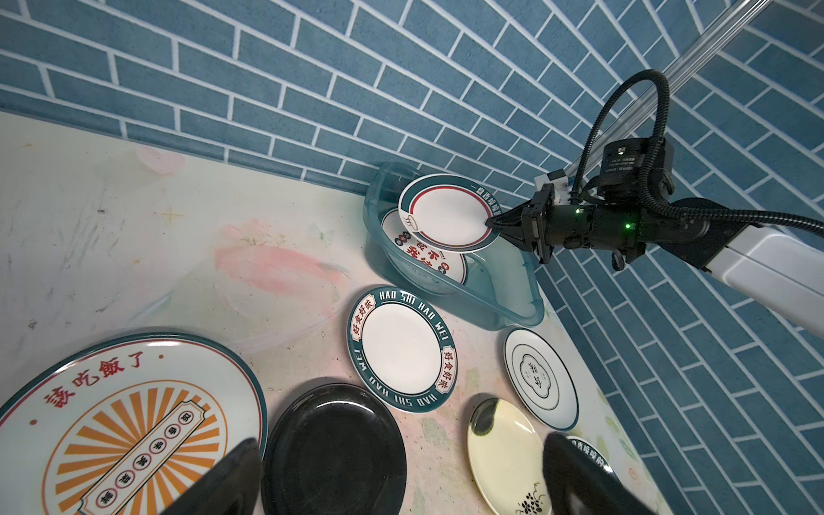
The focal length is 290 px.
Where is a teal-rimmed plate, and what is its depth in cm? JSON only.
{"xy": [399, 337], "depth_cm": 43.7}
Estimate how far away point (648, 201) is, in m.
0.314
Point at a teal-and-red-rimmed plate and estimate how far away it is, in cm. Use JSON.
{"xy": [121, 424], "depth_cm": 24.2}
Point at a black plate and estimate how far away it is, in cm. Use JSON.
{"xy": [336, 453], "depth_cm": 30.7}
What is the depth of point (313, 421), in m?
0.306
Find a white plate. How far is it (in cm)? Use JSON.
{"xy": [539, 374], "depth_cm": 56.6}
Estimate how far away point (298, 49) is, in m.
0.385
